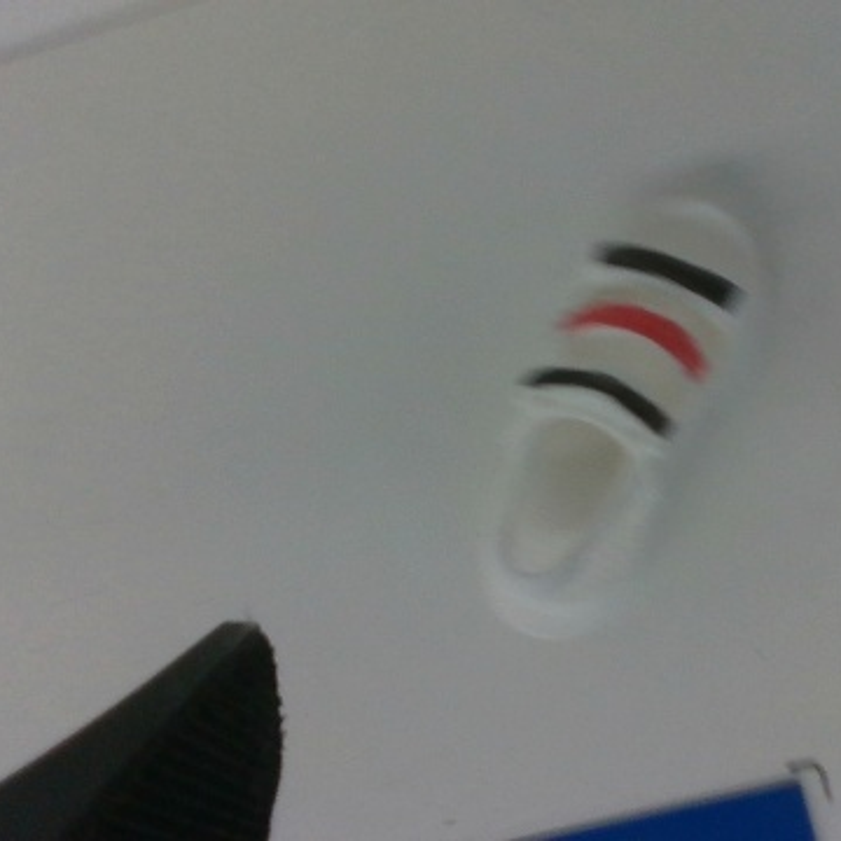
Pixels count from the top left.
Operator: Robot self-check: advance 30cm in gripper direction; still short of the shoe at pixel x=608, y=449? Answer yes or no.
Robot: No
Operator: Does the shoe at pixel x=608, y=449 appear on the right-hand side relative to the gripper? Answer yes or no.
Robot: Yes
